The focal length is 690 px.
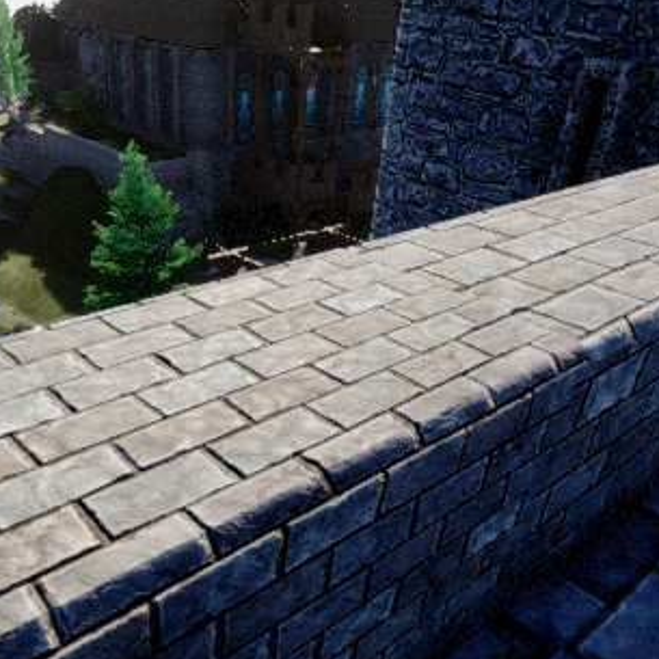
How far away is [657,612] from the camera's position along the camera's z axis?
2.45 meters

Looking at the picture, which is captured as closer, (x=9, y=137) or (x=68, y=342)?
(x=68, y=342)

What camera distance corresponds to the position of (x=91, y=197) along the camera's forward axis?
4642 centimetres

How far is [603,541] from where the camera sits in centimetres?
281

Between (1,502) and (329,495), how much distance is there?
605 mm

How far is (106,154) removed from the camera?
45.2 meters

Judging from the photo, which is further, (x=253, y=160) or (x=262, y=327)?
(x=253, y=160)

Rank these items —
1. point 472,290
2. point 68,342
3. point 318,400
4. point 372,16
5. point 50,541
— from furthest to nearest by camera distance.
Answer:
point 372,16
point 472,290
point 68,342
point 318,400
point 50,541

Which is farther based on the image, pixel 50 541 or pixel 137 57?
pixel 137 57

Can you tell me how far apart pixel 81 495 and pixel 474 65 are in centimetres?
1242

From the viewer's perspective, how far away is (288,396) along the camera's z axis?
157 cm

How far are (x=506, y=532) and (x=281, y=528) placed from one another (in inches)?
42.4

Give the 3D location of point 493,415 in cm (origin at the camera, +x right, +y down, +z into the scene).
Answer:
(38, 22, 167)

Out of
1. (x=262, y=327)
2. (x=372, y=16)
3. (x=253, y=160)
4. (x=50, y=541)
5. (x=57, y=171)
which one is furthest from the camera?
(x=372, y=16)

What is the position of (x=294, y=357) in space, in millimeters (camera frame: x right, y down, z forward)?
(-94, 80, 1747)

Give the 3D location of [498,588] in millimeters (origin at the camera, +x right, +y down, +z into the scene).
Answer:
(547, 860, 2238)

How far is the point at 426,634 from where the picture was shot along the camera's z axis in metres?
1.94

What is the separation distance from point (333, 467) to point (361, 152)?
56.1 metres

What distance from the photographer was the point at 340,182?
53402 millimetres

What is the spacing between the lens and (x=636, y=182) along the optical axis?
382 centimetres

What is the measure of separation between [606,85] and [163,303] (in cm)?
1044

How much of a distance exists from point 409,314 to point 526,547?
0.89 meters

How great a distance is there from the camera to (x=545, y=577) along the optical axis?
8.35 ft
